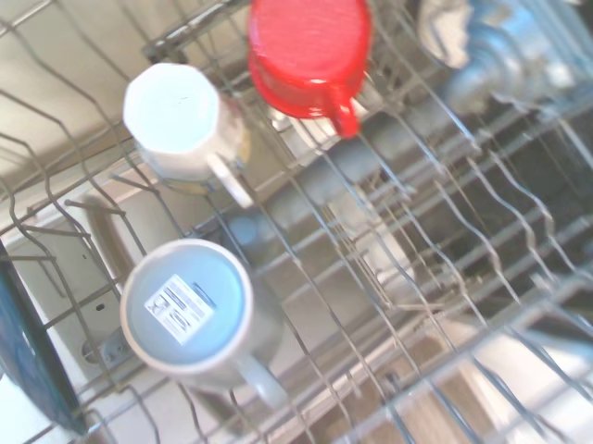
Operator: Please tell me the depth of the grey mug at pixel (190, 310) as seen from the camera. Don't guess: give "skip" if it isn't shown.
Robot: approx. 31.9 centimetres
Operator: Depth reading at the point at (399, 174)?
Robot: approx. 43.0 centimetres
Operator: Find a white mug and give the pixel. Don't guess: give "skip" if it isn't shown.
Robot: (181, 121)
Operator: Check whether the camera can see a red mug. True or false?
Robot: true
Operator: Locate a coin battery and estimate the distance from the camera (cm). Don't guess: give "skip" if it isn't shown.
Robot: skip
